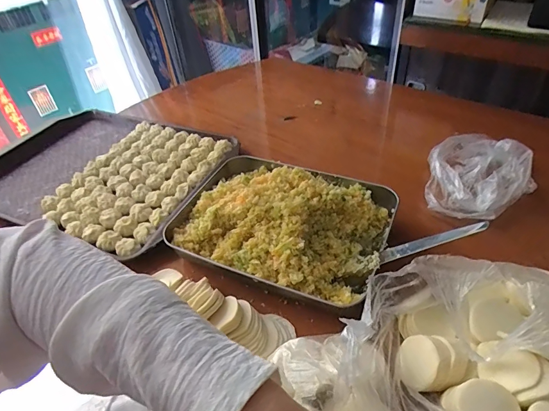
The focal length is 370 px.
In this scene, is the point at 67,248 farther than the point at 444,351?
No

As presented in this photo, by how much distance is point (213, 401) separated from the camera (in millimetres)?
191

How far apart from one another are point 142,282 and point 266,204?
0.705 feet

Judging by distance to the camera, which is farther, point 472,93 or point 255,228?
point 472,93

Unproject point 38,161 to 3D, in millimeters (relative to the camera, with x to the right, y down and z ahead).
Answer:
(-441, -82, 684)

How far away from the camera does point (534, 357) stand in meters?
0.287

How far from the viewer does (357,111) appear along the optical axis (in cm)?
74.8

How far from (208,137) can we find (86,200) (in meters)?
0.230

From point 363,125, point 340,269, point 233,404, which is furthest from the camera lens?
point 363,125

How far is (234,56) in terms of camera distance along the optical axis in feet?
4.808

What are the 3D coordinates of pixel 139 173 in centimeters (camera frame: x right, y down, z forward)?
(-21.9, -5.1, 59.5)

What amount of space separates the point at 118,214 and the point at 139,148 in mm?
172

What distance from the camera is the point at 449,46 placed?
0.789 m

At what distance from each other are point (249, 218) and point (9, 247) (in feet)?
0.783

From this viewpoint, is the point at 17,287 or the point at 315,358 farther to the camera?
the point at 315,358

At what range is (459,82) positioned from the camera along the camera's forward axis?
2.608ft

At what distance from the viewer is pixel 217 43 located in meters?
1.406

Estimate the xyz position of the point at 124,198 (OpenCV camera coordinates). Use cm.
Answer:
(-22.5, -1.0, 54.8)

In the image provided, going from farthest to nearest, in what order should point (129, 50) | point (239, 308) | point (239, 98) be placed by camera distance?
point (129, 50), point (239, 98), point (239, 308)

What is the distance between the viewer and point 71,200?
0.555 m

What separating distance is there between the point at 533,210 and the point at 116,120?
2.458 ft

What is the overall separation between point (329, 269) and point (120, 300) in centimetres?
25.0

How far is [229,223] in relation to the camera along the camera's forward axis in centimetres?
44.8
